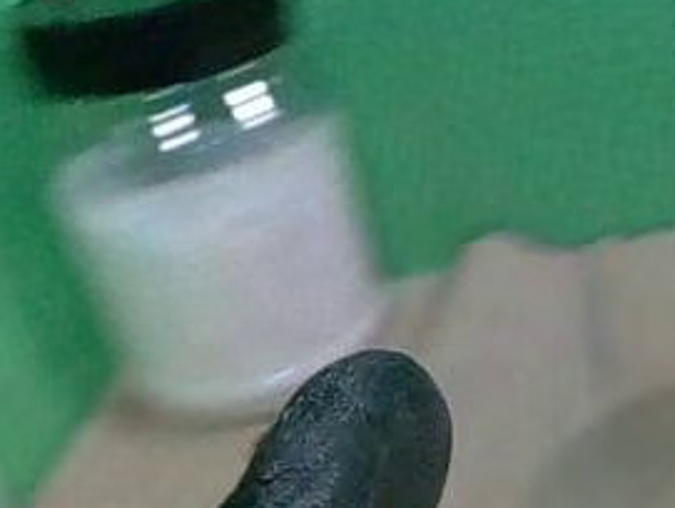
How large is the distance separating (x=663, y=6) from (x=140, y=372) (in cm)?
25.3

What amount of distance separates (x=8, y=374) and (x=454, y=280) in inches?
7.43

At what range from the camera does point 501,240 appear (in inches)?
18.11

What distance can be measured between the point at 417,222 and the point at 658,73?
0.125 m

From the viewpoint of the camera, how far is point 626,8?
0.410 metres

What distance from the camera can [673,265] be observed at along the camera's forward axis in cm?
42.8

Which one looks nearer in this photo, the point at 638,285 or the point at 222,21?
the point at 222,21

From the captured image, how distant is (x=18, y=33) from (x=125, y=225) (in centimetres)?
6.7

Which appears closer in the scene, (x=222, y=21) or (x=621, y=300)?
(x=222, y=21)

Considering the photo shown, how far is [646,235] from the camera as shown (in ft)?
1.477

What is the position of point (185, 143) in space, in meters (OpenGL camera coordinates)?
(-0.049, 0.036, -0.354)

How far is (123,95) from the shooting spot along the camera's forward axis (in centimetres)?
33.6

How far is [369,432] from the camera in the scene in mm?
82

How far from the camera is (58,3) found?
36.3 cm

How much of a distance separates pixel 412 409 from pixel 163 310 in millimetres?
290

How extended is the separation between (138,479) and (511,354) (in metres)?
0.148

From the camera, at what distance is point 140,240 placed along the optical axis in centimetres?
36.2

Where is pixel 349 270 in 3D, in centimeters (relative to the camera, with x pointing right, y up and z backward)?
(0.6, -0.7, -40.8)

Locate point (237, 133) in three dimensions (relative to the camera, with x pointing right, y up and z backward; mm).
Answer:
(-33, 41, -361)

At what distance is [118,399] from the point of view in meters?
0.435
